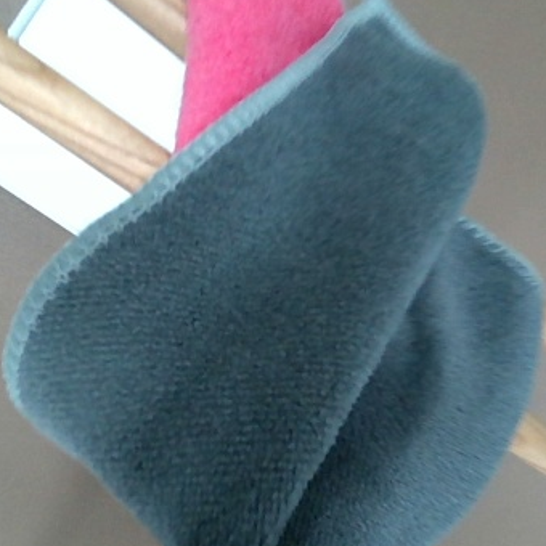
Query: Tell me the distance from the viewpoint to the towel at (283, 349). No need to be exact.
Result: 5 inches
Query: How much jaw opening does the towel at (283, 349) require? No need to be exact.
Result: 4 inches
